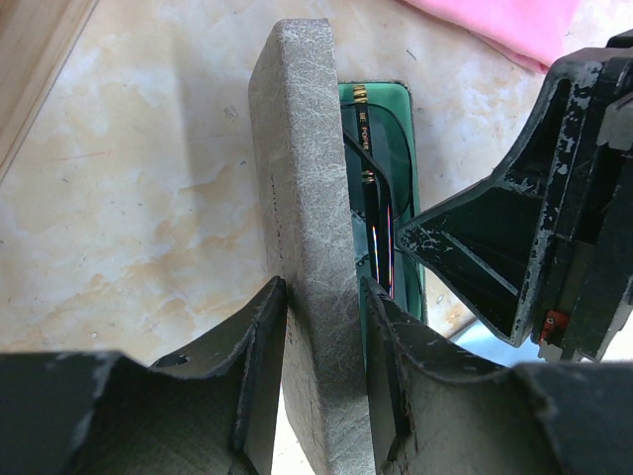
Input: For the next grasp on the pink cloth at (x=526, y=30), shift left or shift right?
Output: Right
Input: What's the z-distance of the pink cloth at (x=526, y=30) from the camera, in meters? Round it.
Output: About 0.21 m
